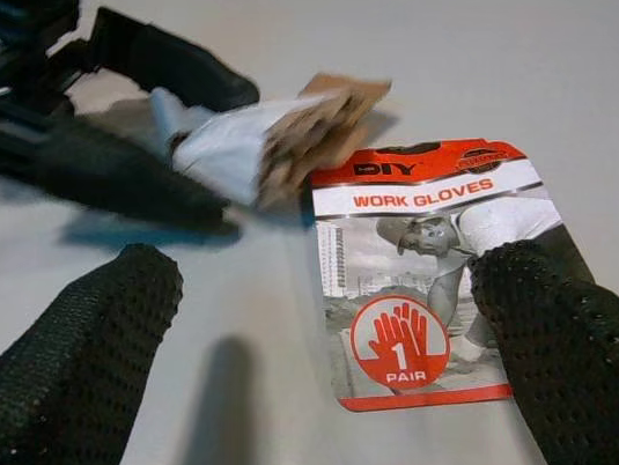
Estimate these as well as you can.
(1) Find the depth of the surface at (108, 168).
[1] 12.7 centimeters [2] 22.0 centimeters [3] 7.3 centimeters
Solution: [1] 12.7 centimeters
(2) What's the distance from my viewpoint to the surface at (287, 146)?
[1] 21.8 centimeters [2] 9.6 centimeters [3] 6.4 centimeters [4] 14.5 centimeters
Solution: [4] 14.5 centimeters
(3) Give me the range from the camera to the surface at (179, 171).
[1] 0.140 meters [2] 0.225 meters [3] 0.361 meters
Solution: [1] 0.140 meters
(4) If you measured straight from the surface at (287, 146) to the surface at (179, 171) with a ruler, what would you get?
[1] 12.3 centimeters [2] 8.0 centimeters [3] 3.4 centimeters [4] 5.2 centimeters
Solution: [3] 3.4 centimeters
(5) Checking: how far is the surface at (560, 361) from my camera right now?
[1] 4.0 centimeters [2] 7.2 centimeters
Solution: [2] 7.2 centimeters
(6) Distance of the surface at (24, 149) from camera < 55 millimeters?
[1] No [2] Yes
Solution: [1] No
